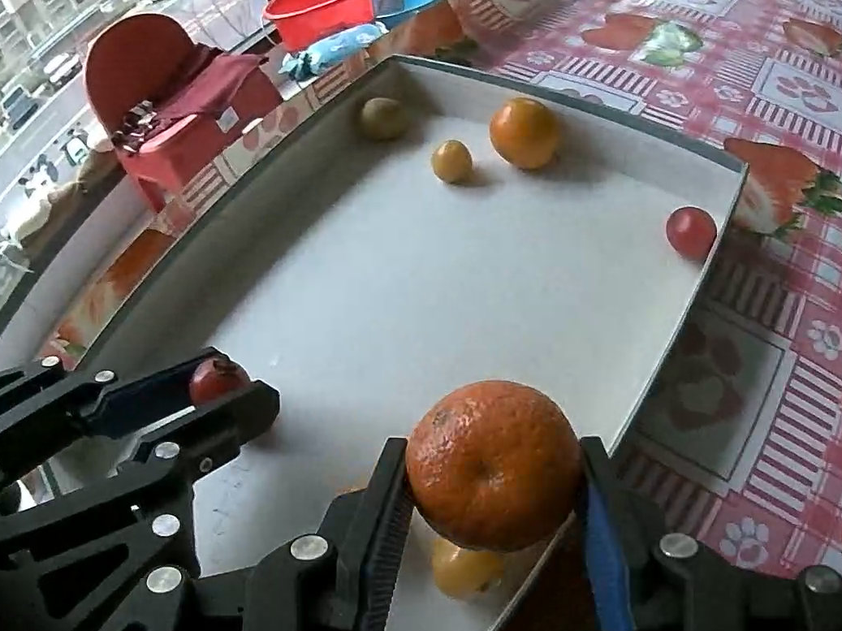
Would someone who claims the small red fruit at 690,228 lies right of the image centre be mistaken?
Answer: no
Rebuilding this photo as paper cutout layers, should the small red fruit at 690,228 be placed in front of the large orange at 492,463?
Answer: no
Should the camera swing left or right to carry the small red fruit at 690,228 away from the centre of the view?
Answer: left
